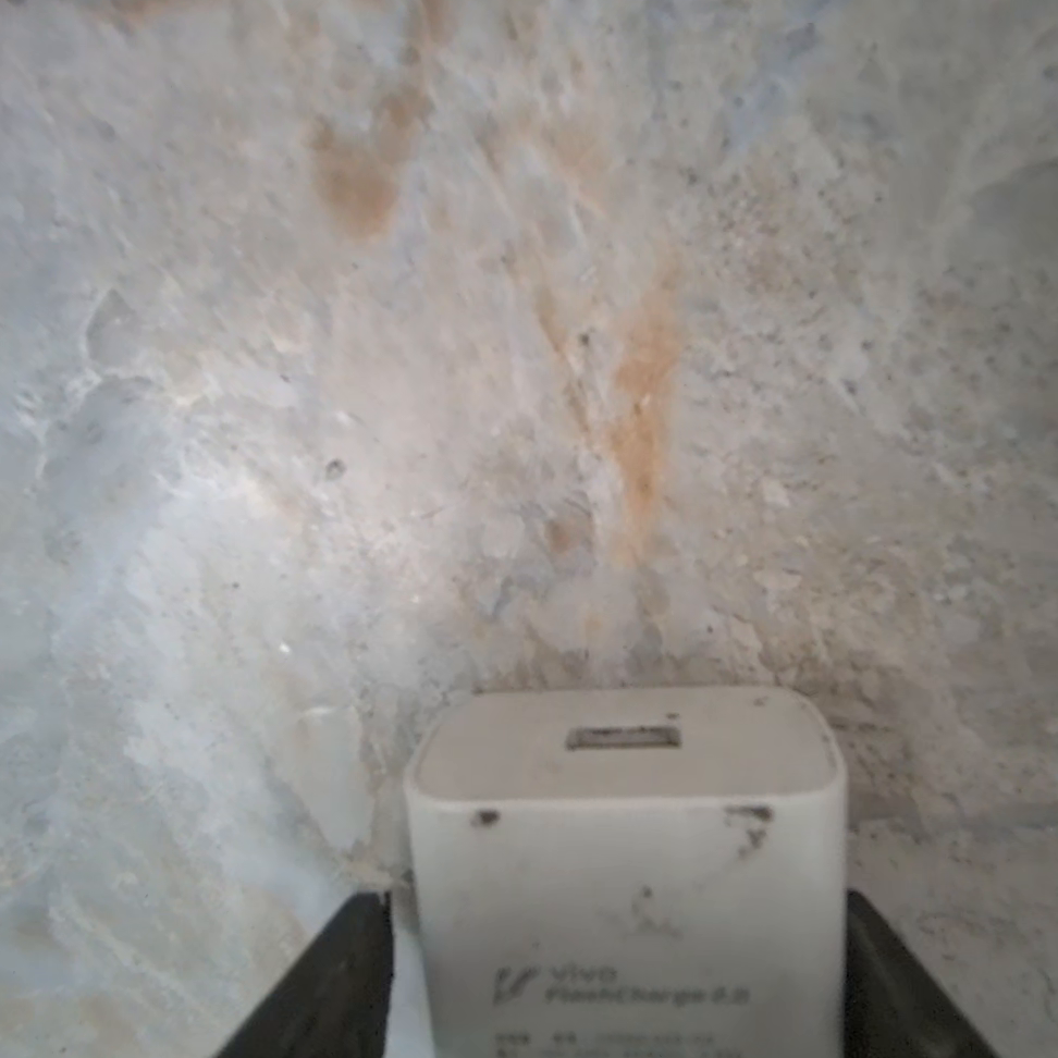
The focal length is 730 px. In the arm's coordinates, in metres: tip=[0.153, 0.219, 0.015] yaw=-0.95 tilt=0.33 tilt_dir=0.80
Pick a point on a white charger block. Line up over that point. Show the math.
White charger block: pixel (624, 893)
Spot straight below the gripper: (600, 929)
Gap right in the picture ~ 0.003 m
Gap up in the picture ~ 0.018 m
Picture right, in the arm's axes = (cos(yaw), sin(yaw)) = (cos(-0.95), sin(-0.95)) = (0.582, -0.813)
Picture up, in the arm's axes = (-sin(yaw), cos(yaw)) = (0.813, 0.582)
Move = gap right * picture right + gap up * picture up = 0.003 * (0.582, -0.813) + 0.018 * (0.813, 0.582) = (0.016, 0.008) m
Goal = tip + move = (0.153, 0.219) + (0.016, 0.008) = (0.169, 0.227) m
Length of the move = sqrt(0.016**2 + 0.008**2) = 0.018 m
Lined up to begin with (within 0.02 m)? 0.018 < 0.02, so yes
